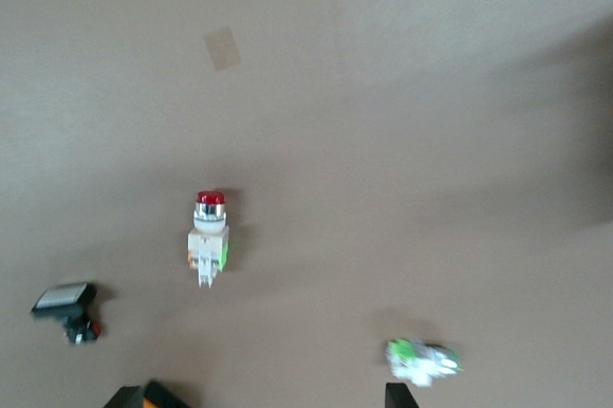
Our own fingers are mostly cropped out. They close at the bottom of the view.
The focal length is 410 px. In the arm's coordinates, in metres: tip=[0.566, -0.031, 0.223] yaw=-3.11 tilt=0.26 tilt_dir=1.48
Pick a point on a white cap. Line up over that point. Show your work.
White cap: pixel (208, 247)
Where the gripper would land: (289, 221)
Error right in the image ≈ -0.069 m
Error up in the image ≈ -0.014 m
Image right, in the arm's axes = (cos(yaw), sin(yaw)) = (cos(-3.11), sin(-3.11)) = (-1.000, -0.032)
Image up, in the arm's axes = (-sin(yaw), cos(yaw)) = (0.032, -1.000)
Move = error right * image right + error up * image up = -0.069 * (-1.000, -0.032) + (-0.014) * (0.032, -1.000) = (0.069, 0.016) m
Target = tip + move = (0.566, -0.031) + (0.069, 0.016) = (0.635, -0.015) m
Distance to move = sqrt(0.069^2 + 0.016^2) = 0.071 m
Lined up to begin with (within 0.02 m)? 0.071 >= 0.02, so no
